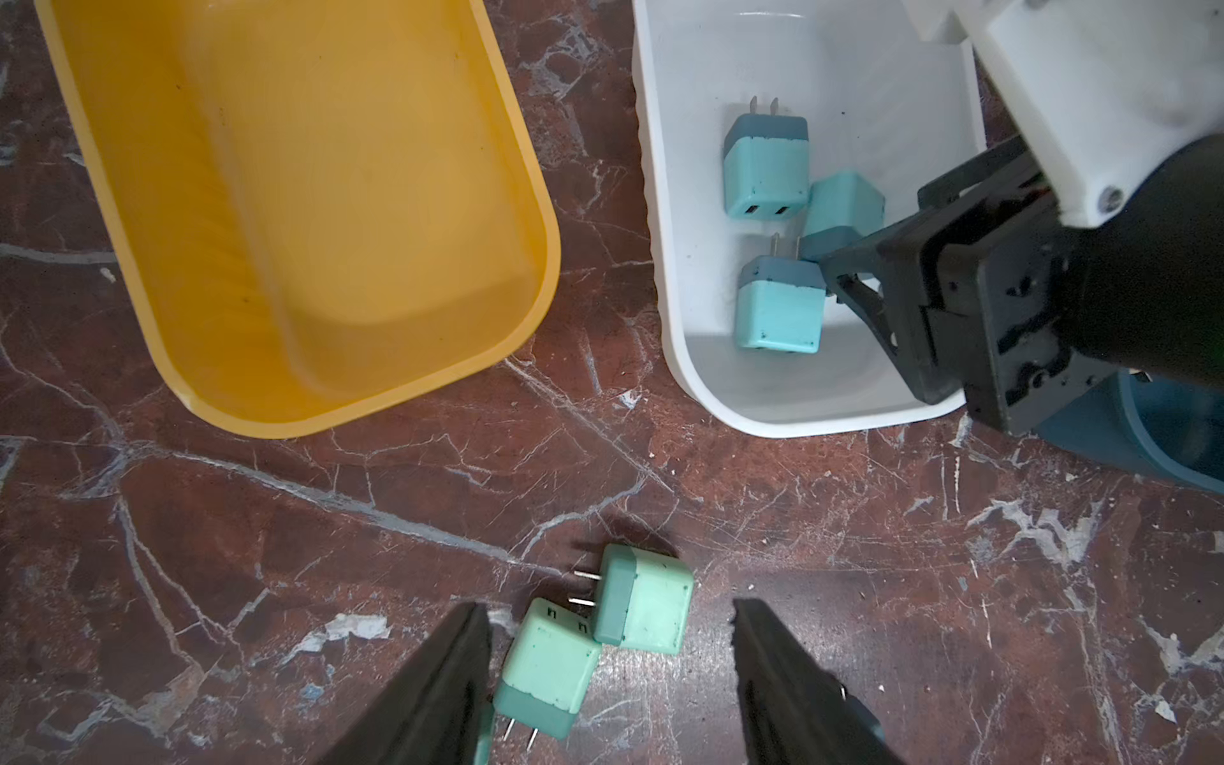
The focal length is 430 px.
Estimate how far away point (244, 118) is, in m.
0.228
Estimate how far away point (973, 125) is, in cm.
20.2
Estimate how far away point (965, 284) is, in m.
0.120
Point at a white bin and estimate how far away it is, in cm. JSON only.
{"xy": [881, 91], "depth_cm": 25.0}
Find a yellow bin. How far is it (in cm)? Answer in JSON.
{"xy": [308, 152], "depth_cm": 23.1}
